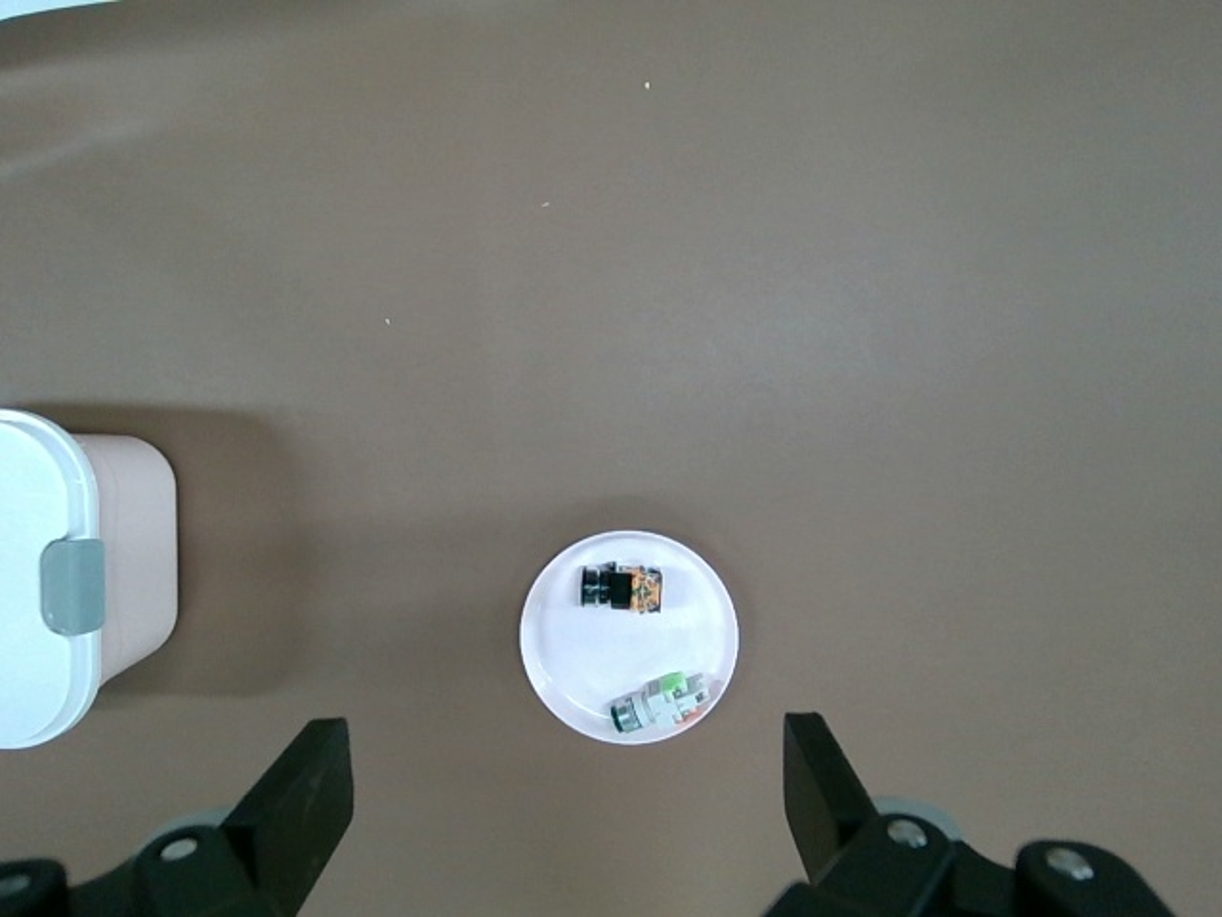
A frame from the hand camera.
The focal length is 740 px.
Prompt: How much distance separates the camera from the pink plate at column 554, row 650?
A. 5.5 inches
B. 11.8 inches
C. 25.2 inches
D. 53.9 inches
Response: C. 25.2 inches

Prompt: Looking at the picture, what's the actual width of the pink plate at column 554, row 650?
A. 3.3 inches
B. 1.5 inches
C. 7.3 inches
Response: C. 7.3 inches

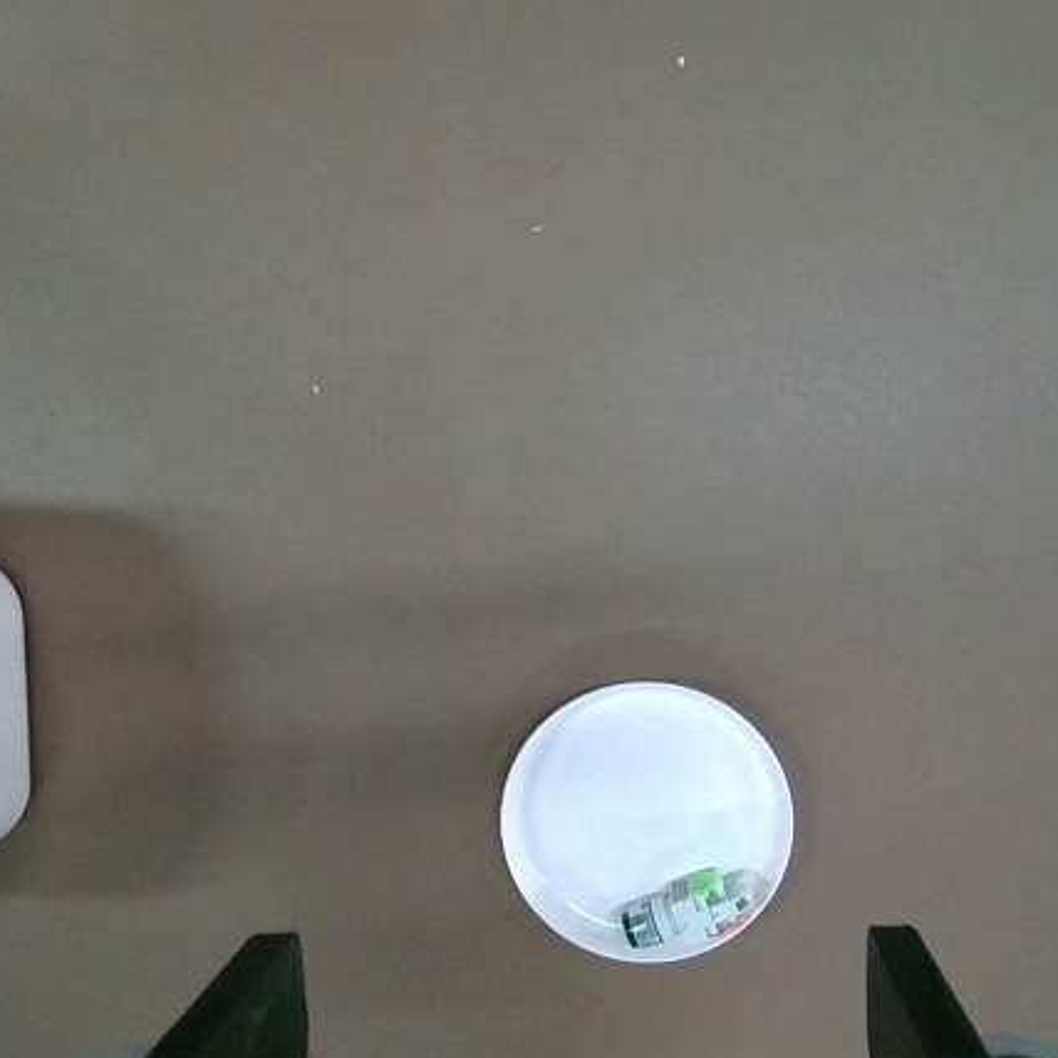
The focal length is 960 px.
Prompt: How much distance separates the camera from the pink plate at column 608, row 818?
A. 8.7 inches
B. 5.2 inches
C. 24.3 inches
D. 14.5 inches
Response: C. 24.3 inches

